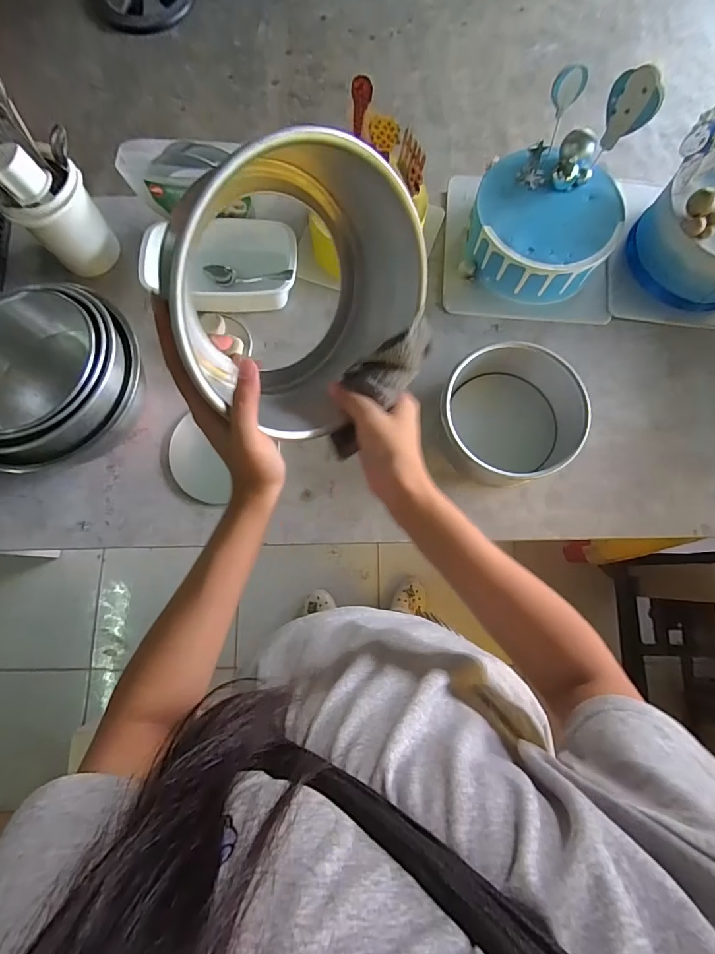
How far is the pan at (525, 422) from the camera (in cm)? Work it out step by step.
Endpoints: (440, 414), (591, 414)
True span: about 21.1 cm
Span in pixels = 591 - 440 = 151 px
Focal length: about 440 px
Distance from the camera = focal length * true span / span in pixels = 440 * 21.1 / 151 = 61.5 cm
